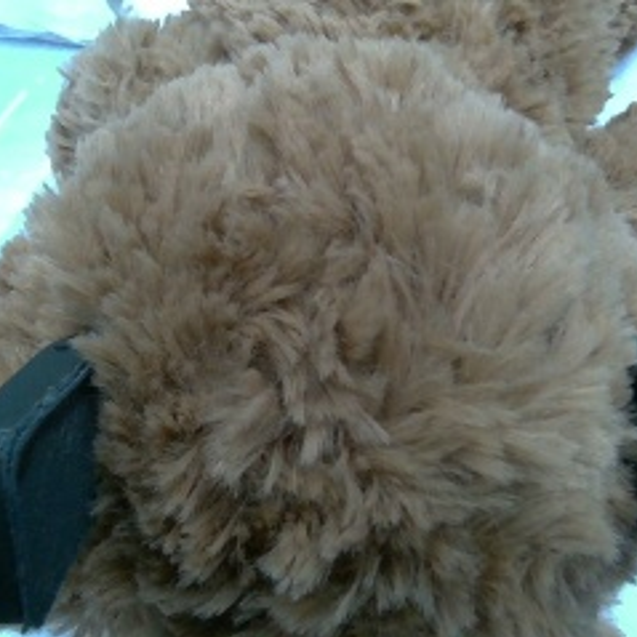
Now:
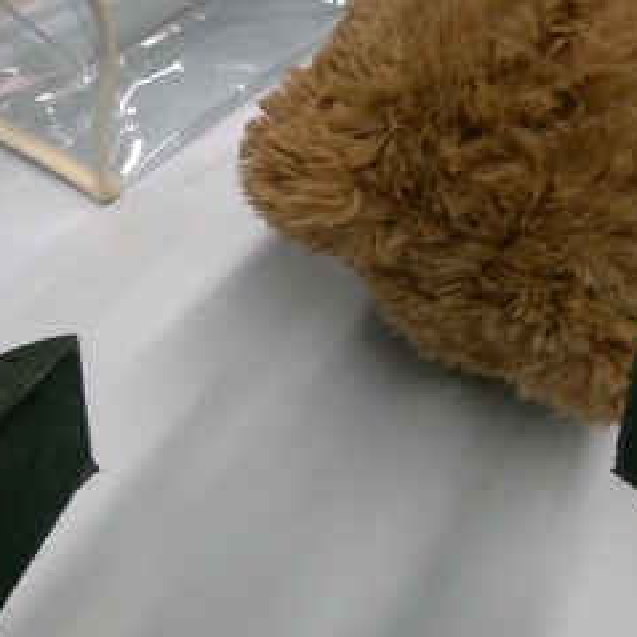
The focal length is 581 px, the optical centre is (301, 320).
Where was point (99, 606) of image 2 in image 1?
out of view
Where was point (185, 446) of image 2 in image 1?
out of view
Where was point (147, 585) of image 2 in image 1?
out of view
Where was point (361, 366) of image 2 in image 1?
out of view
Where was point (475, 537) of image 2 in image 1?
out of view
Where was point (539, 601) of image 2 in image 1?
out of view
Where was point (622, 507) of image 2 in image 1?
out of view
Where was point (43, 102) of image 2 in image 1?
out of view
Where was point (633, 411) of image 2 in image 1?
on the gripper
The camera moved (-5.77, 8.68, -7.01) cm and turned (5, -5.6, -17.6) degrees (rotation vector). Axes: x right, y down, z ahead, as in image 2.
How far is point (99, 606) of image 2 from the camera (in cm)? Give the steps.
Match in image 1: out of view, so can't triangulate
Estimated depth: about 17.4 cm
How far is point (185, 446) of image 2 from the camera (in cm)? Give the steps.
Match in image 1: out of view, so can't triangulate
Estimated depth: about 20.4 cm
